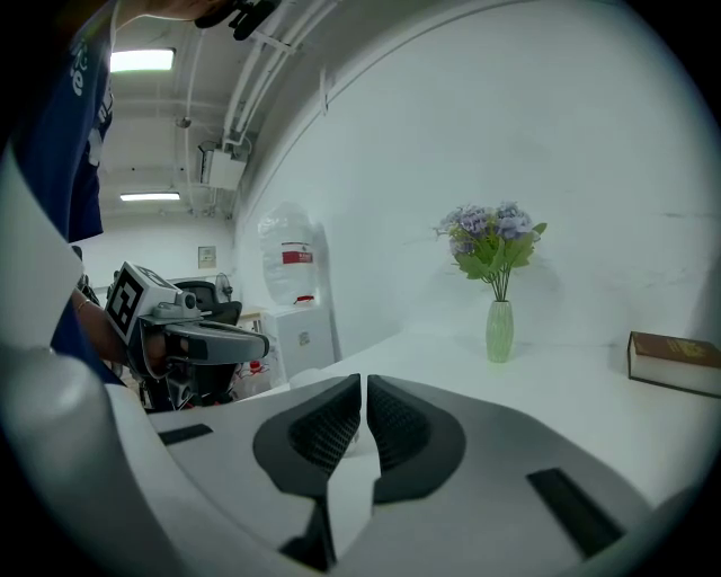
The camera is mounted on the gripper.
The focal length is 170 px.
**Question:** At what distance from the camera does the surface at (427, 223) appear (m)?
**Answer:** about 0.505 m

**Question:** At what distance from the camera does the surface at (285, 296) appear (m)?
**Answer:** about 0.825 m

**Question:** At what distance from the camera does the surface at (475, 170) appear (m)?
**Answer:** about 0.377 m

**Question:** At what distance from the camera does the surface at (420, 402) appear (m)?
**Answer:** about 0.065 m

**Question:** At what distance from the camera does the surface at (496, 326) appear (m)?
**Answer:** about 0.289 m

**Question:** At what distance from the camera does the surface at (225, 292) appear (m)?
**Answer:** about 3.386 m

